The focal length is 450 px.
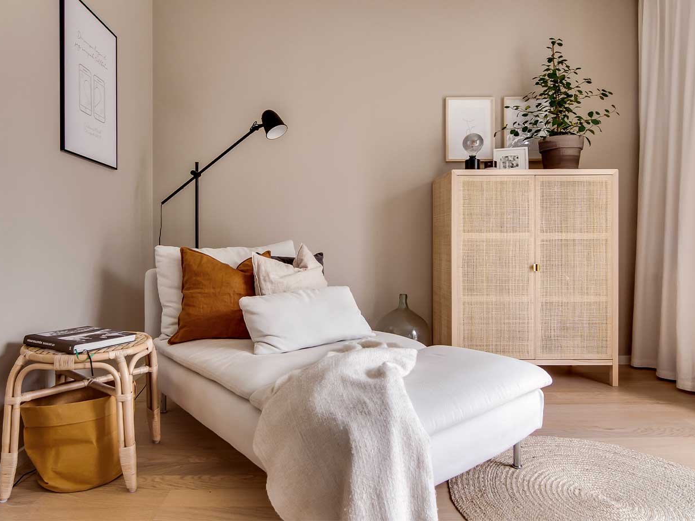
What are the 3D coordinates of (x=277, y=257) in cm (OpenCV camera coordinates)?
(-37, -1, 235)

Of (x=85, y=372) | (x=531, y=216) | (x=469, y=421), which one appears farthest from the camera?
(x=531, y=216)

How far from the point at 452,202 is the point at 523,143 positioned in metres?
0.86

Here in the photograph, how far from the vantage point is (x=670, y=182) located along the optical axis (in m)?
2.73

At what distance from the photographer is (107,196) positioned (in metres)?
2.40

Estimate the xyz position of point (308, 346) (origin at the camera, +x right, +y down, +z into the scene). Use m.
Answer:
(-0.16, 0.36, 1.87)

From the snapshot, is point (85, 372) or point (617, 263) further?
point (617, 263)

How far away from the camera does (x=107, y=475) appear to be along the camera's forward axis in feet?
5.23

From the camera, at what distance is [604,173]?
2.65 metres

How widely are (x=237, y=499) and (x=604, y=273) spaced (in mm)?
2345

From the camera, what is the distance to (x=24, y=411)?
1523mm

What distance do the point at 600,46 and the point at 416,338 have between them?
2.38 metres

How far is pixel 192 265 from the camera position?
211 cm

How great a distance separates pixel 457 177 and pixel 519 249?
22.4 inches

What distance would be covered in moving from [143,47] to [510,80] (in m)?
2.44

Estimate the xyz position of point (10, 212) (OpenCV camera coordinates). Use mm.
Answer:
(-1258, -181, 1666)

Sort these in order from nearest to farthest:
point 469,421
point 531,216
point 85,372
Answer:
point 469,421
point 85,372
point 531,216

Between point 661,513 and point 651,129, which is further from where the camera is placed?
point 651,129

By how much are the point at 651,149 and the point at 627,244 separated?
65 cm

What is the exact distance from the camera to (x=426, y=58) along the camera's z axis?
10.1 ft

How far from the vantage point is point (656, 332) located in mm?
2971

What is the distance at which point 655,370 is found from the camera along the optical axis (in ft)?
9.72

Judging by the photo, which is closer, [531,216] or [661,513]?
[661,513]
